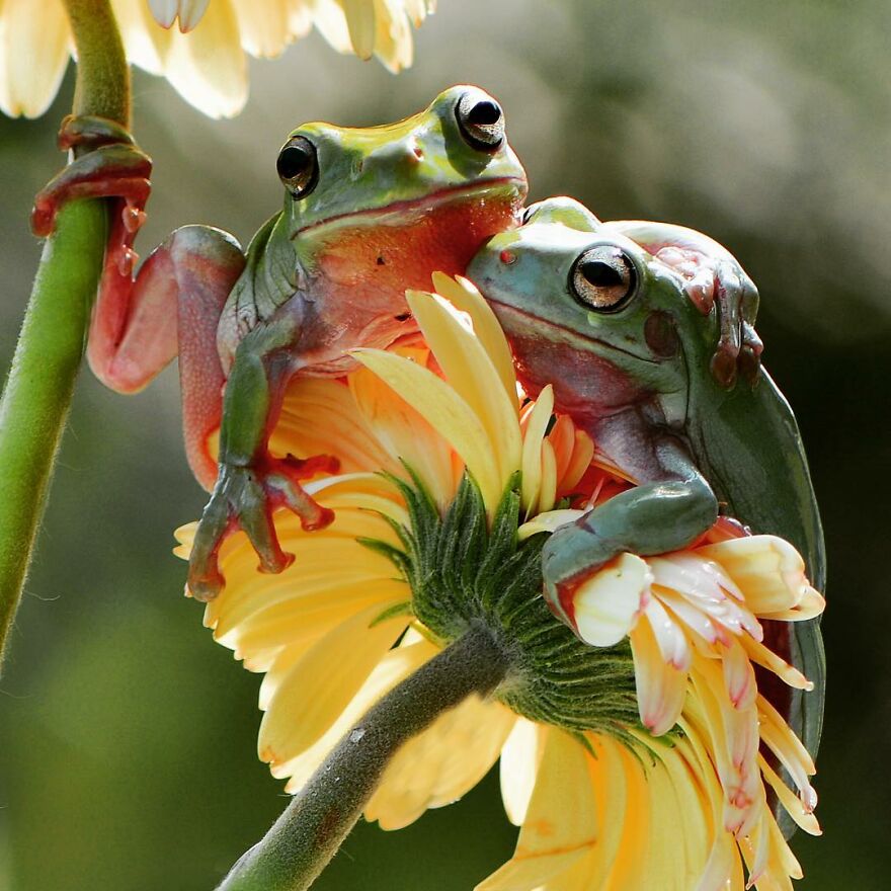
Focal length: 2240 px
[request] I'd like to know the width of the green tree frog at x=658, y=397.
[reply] 2.9cm
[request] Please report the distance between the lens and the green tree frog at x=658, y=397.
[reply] 22.2cm
